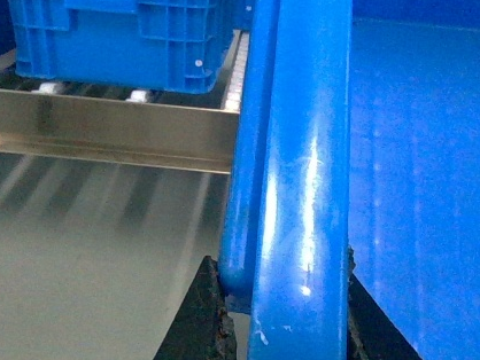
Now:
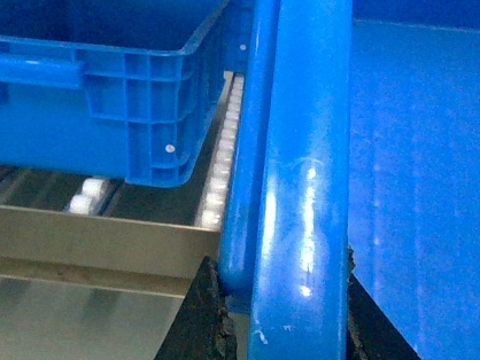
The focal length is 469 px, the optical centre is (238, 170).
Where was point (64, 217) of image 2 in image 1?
[124, 105]
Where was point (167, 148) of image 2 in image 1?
[196, 62]
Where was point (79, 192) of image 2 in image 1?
[129, 97]
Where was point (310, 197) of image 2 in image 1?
moved
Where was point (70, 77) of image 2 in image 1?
[127, 5]
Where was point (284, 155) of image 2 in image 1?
moved
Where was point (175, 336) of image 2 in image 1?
on the gripper
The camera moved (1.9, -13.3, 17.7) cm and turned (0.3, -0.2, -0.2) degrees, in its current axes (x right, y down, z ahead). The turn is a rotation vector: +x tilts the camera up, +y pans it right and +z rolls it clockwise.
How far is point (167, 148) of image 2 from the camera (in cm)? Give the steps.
Match in image 1: (196, 62)
Lens distortion: small
With the camera's turn undone = (196, 62) rotated by (-0.3, 0.2, 0.2) degrees = (198, 64)
Parallax in y = 64 − 148 = -84 px
Pixels from centre = 64 − 170 = -106 px
Depth = (focal length × move down − pixels from centre × move ahead) ÷ parallax = (469 × (-13.3) − (-106) × 17.7) ÷ (-84) = (-6237.7 − (-1876.2)) ÷ (-84) = -4361.5 ÷ (-84) = 51.9 cm
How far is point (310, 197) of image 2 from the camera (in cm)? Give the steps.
Match in image 1: it moved, so can't triangulate
Depth by eye ≈ 8.1 cm
